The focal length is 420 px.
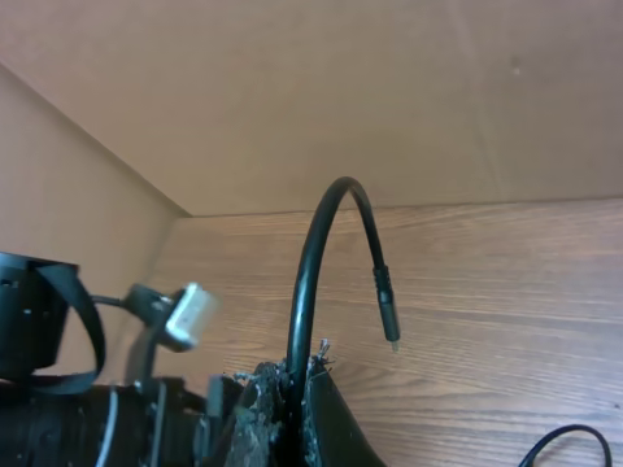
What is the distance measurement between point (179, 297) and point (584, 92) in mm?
409

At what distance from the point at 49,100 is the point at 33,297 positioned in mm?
624

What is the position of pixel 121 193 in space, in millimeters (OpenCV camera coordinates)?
(-407, -85, 888)

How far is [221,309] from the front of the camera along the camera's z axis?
77.6 cm

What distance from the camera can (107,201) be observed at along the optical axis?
0.86 meters

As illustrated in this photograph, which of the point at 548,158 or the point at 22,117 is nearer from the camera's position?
the point at 548,158

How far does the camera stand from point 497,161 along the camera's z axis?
520 mm

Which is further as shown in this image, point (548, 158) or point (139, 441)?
point (548, 158)

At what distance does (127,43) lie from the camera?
519 mm

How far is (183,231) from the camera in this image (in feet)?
3.17

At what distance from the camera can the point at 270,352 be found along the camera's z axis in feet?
2.20

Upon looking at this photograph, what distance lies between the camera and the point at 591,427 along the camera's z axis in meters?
0.42

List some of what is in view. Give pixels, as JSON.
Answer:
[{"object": "black cable", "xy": [306, 271]}]

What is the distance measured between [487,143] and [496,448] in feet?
1.11

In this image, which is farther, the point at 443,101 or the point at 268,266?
the point at 268,266

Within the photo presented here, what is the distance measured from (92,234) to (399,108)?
2.190ft

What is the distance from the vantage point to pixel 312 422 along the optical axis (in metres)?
0.07

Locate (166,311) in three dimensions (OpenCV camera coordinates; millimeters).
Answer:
(-97, 53, 280)
